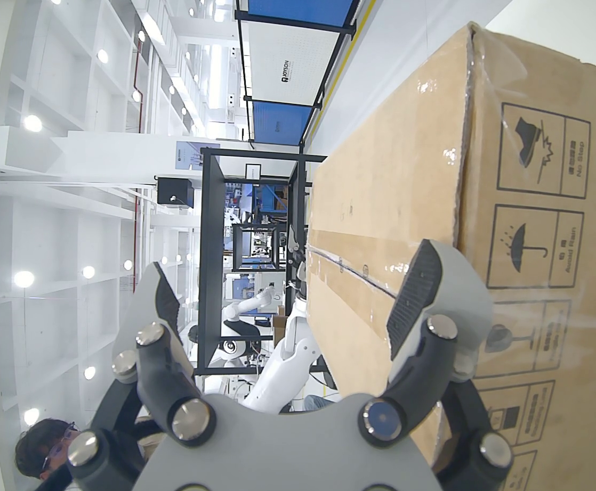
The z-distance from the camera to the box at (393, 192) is 147 mm.
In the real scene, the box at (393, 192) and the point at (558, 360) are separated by 109 mm, point to point.
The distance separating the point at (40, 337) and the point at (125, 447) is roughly 4411 mm.
